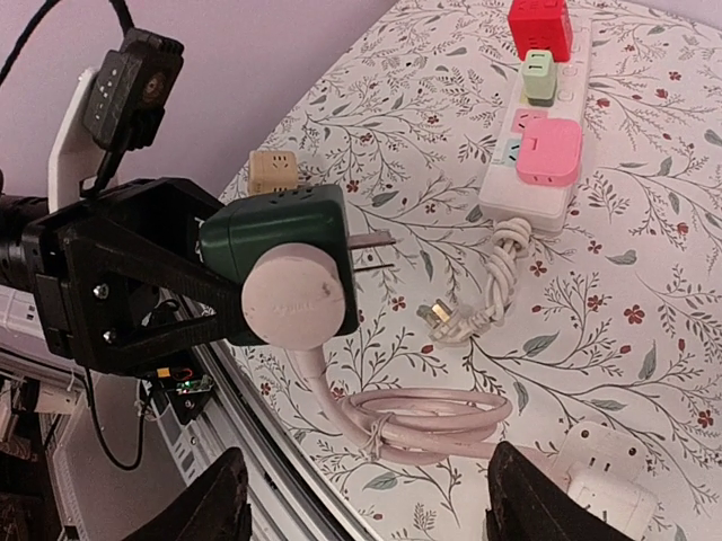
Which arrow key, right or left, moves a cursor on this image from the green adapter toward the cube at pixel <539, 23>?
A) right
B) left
A
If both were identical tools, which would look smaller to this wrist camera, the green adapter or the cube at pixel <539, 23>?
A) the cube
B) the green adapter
A
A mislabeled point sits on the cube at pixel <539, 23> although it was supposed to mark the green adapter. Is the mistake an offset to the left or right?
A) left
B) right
B
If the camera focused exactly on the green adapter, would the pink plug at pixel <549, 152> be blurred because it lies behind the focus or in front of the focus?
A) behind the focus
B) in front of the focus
A
